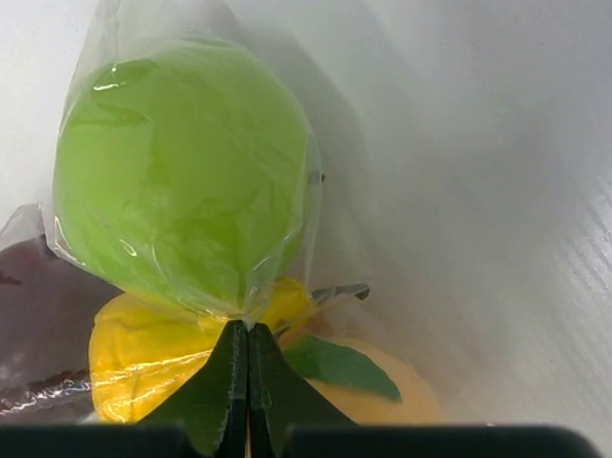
**If a vertical line swept across the image from left to right, which would it hit last: the dark red apple @ [15, 327] or the green apple @ [185, 193]?**
The green apple

**If the robot exchanged the positions of the dark red apple @ [15, 327] and the green apple @ [185, 193], would the green apple @ [185, 193] appear on the right or left of the dark red apple @ [15, 327]?**
Left

**If the dark red apple @ [15, 327] were perfectly sharp in this shot, would any blur on the green apple @ [185, 193] come from it being in front of the focus or behind the focus?**
In front of the focus

**Which of the green apple @ [185, 193] or the dark red apple @ [15, 327] would a ball rolled straight from the camera at constant speed hit first, if aimed at each in turn?**
The green apple

